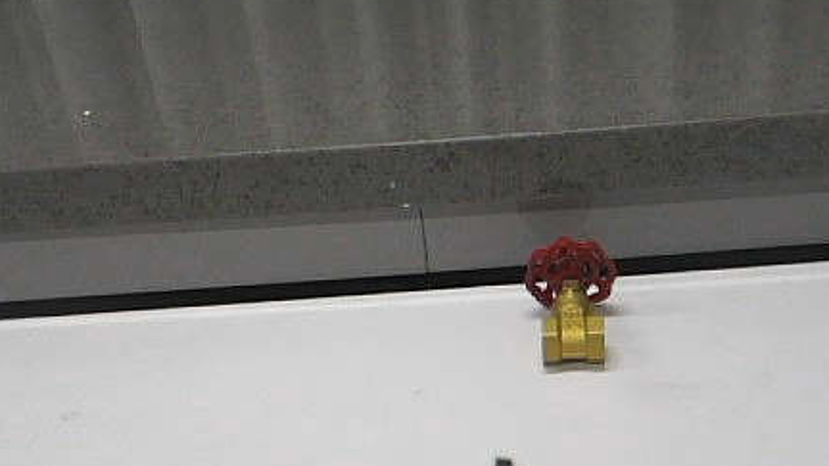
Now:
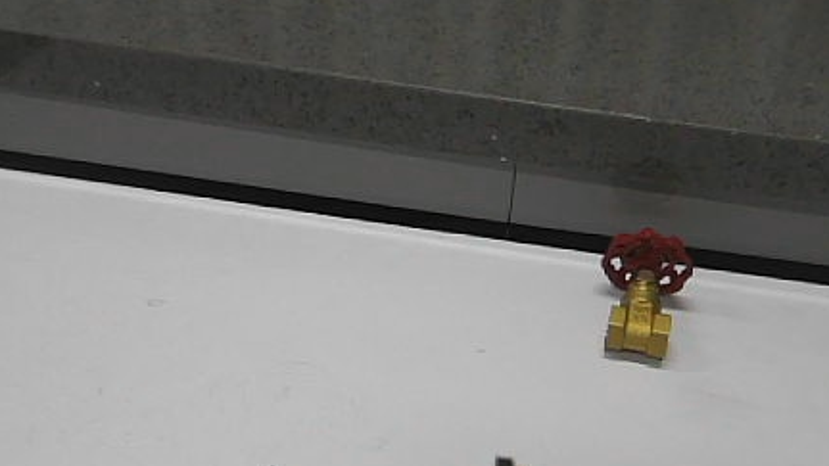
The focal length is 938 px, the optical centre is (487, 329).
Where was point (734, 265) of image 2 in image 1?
[654, 267]
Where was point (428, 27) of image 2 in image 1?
[311, 104]
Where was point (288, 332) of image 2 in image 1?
[214, 415]
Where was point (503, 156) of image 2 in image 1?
[405, 202]
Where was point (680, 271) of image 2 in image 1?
[604, 276]
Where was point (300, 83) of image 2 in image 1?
[187, 171]
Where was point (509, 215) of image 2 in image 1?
[427, 265]
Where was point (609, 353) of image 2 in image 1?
[548, 368]
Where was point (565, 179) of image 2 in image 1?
[472, 214]
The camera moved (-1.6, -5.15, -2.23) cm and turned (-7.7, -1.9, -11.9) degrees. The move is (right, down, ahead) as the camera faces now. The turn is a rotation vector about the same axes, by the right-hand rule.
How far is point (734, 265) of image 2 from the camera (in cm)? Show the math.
Match in image 1: (654, 267)
Lens distortion: small
Without the rotation = (654, 267) rotated by (7.7, 1.9, 11.9) degrees = (712, 179)
Shift in y = 179 - 265 = -86 px
Pixels from centre = 179 - 329 = -150 px
Depth = (focal length · move down - pixels from centre · move ahead) / shift = (938 · (-5.15) - (-150) · (-2.23)) / (-86) = (-4830.7 - 334.5) / (-86) = -5165.2 / (-86) = 60.1 cm
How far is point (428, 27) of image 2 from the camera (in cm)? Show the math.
Match in image 1: (311, 104)
Lens distortion: small
Without the rotation = (311, 104) rotated by (7.7, 1.9, 11.9) degrees = (401, -62)
Shift in y = -62 - 27 = -89 px
Pixels from centre = -62 - 329 = -391 px
Depth = (focal length · move down - pixels from centre · move ahead) / shift = (938 · (-5.15) - (-391) · (-2.23)) / (-89) = (-4830.7 - 871.93) / (-89) = -5702.63 / (-89) = 64.1 cm
